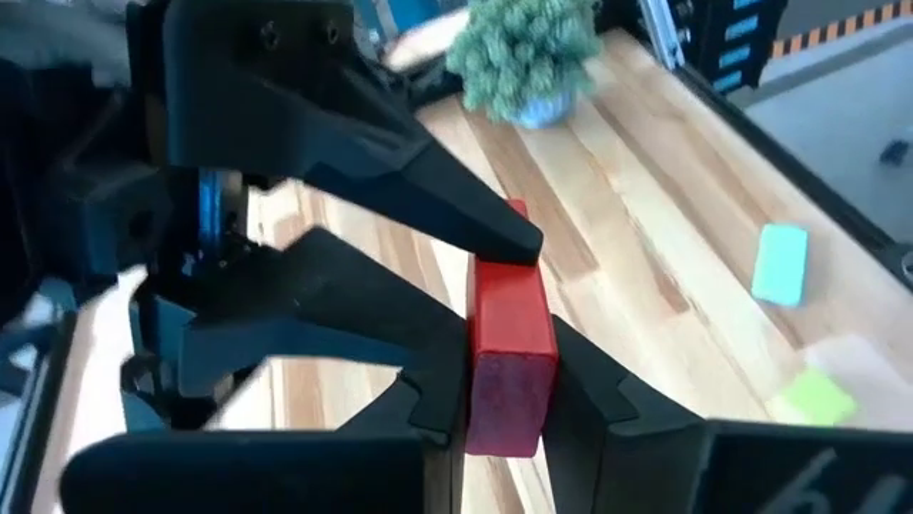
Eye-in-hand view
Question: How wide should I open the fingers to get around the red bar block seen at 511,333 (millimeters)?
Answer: 15 mm.

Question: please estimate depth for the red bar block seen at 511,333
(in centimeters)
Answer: 8.7 cm.

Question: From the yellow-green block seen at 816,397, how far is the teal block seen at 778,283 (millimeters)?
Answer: 95 mm.

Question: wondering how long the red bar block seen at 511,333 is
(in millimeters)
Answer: 42 mm.

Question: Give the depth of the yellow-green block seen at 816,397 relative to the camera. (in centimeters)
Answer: 27.8 cm.

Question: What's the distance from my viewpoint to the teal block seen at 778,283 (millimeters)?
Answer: 344 mm.

